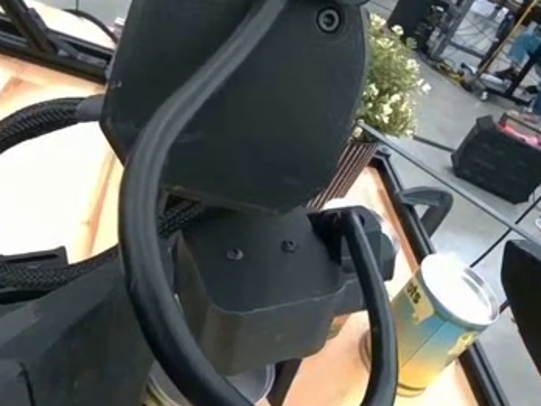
end effector lateral offset to the can at pixel (x=445, y=305): Right by 9 cm.
the can at pixel (x=445, y=305) vert. offset from the gripper's centerline, wrist cam: Down by 16 cm.
camera depth of the can at pixel (x=445, y=305): 36 cm.
